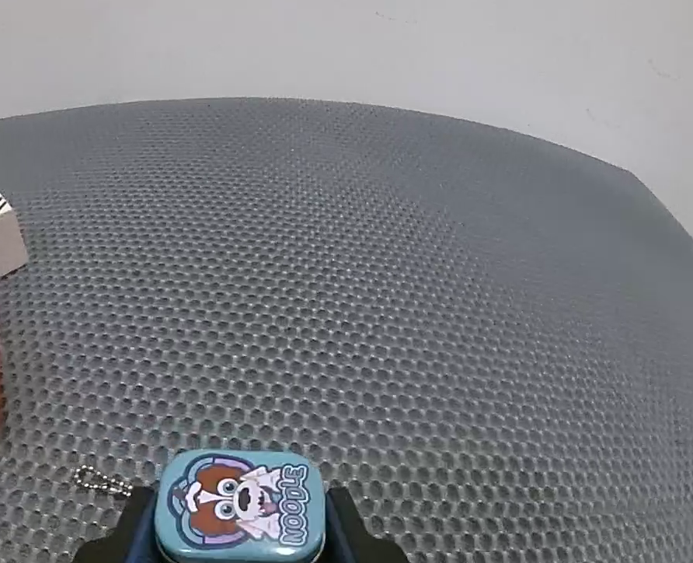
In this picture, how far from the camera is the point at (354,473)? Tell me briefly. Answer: Roughly 13.4 cm from the viewpoint.
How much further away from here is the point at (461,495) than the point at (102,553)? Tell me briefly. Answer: 5.9 cm, approximately.
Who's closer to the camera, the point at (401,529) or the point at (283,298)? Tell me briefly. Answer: Going with the point at (401,529).
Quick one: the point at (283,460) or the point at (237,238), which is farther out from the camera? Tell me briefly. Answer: My answer is the point at (237,238).
